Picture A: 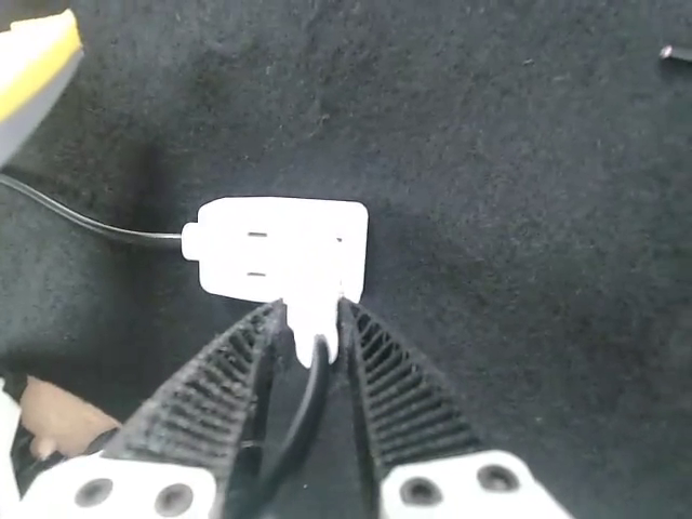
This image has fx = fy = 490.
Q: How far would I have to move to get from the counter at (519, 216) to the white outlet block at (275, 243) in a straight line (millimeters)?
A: They're about 71 mm apart.
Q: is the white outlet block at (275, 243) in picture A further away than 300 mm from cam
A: No.
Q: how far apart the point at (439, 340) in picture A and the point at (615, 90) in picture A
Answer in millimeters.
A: Somewhere around 85 mm.
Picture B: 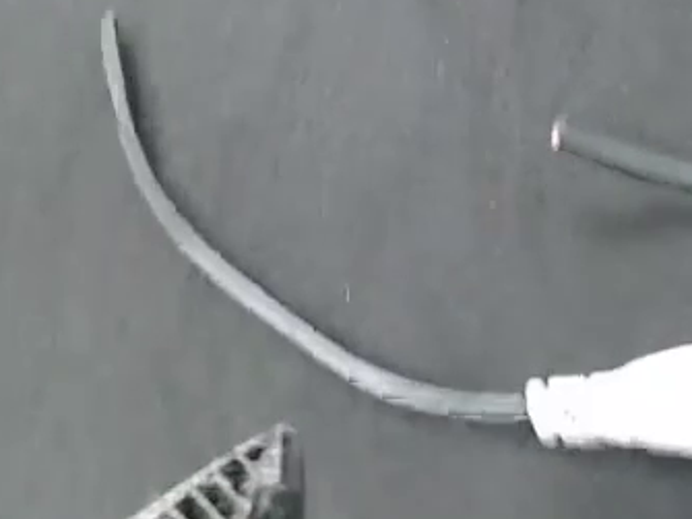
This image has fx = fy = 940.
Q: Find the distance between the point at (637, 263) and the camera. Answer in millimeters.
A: Close to 169 mm.
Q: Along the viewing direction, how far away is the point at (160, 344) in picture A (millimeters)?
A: It's roughly 167 mm from the lens.
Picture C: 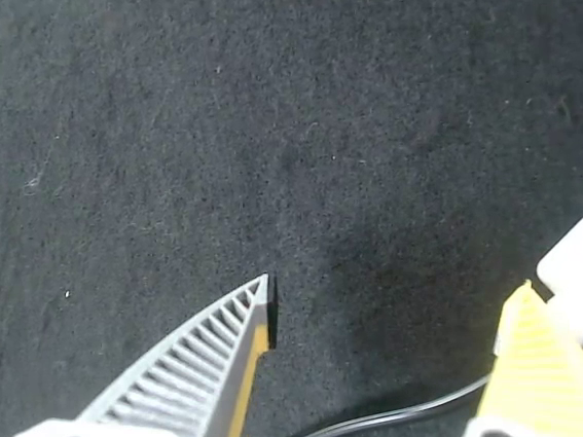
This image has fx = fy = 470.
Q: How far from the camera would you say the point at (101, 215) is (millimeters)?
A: It's 183 mm away.
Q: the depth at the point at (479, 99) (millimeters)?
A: Maybe 136 mm.
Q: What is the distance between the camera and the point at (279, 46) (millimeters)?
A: It's 161 mm away.
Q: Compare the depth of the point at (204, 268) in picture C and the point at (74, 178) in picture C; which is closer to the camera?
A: It's the point at (204, 268) in picture C.
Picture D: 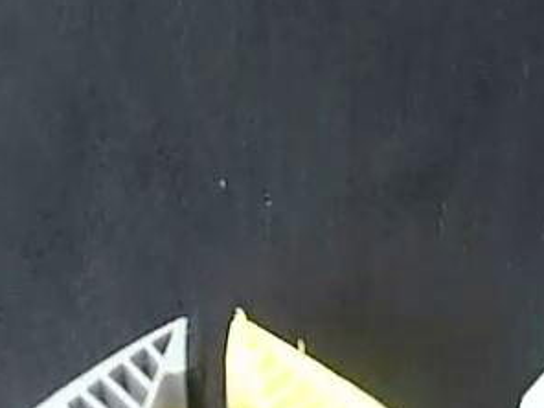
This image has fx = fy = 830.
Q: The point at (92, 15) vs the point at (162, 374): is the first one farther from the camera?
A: Yes.
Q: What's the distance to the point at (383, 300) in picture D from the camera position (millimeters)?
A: That's 153 mm.
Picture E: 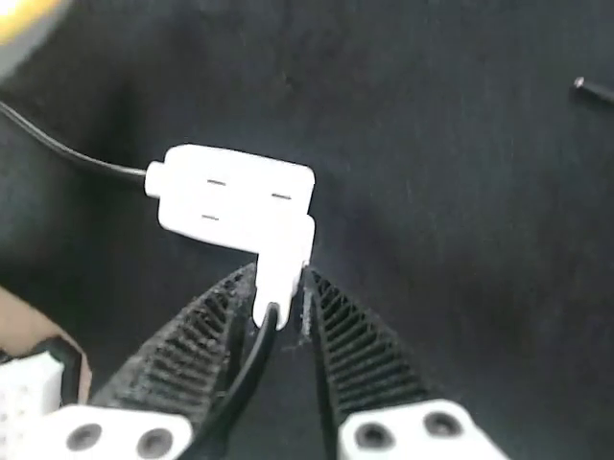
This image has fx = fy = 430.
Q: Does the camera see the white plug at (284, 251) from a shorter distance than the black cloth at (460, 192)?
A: Yes.
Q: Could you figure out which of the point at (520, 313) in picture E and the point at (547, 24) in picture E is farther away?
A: I'd go with the point at (520, 313) in picture E.
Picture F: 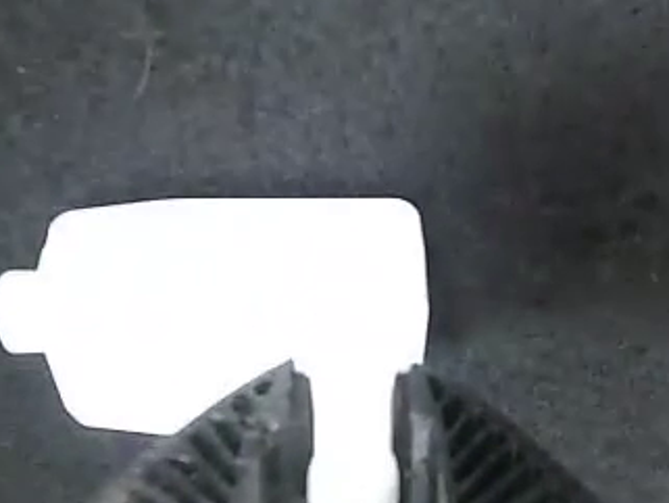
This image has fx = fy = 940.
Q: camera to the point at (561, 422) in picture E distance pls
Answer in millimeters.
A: I'd estimate 167 mm.
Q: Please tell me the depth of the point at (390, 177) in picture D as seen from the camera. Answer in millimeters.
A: About 159 mm.
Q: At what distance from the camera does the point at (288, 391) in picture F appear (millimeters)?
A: I'd estimate 121 mm.
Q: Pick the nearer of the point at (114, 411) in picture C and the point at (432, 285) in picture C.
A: The point at (114, 411) in picture C is closer to the camera.
